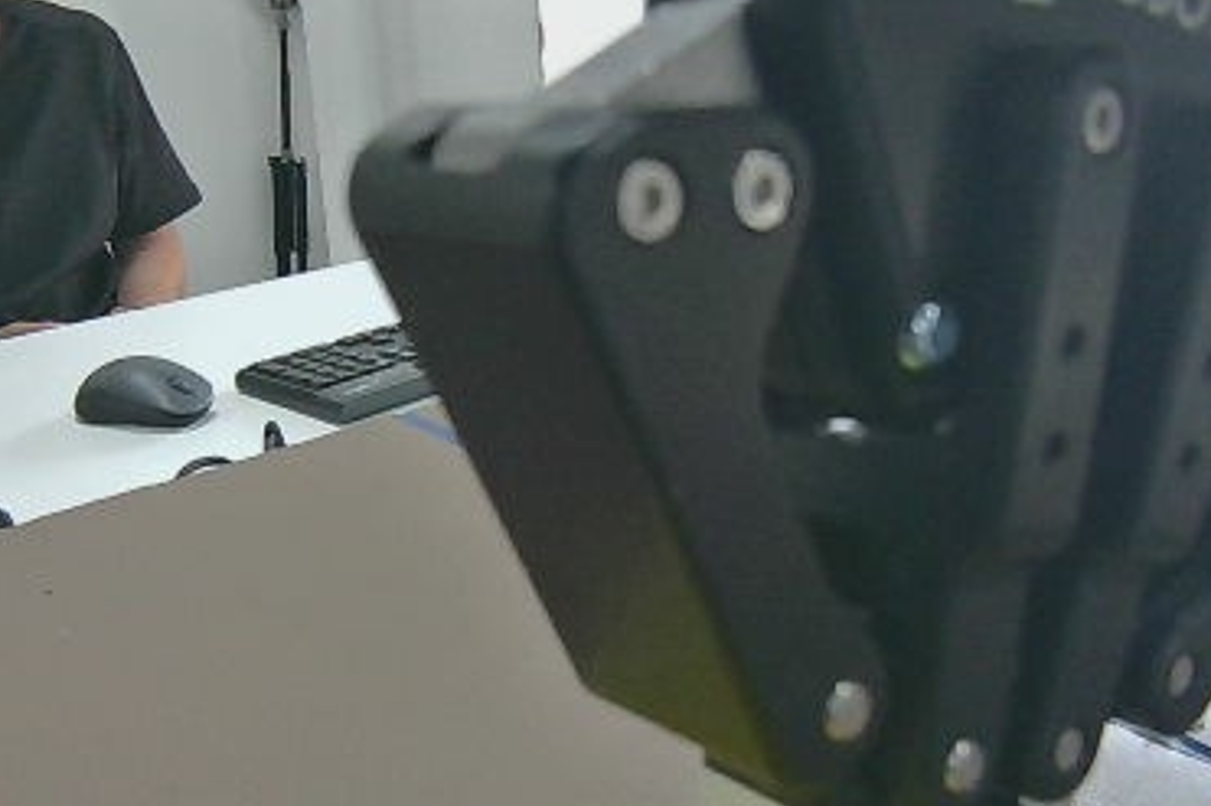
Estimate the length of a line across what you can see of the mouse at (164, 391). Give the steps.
Physical size ≈ 9.6 cm
Edges: (79, 391), (213, 391)
Size in the image = 213 - 79 = 134 px
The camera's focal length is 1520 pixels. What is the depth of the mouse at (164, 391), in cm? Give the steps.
Depth = focal length * physical size / size in the image = 1520 * 9.6 / 134 = 108.9 cm
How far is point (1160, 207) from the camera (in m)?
0.141
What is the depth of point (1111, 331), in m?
0.141
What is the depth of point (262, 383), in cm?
113.0
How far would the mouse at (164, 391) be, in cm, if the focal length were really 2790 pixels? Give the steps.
Depth = focal length * physical size / size in the image = 2790 * 9.6 / 134 = 199.9 cm
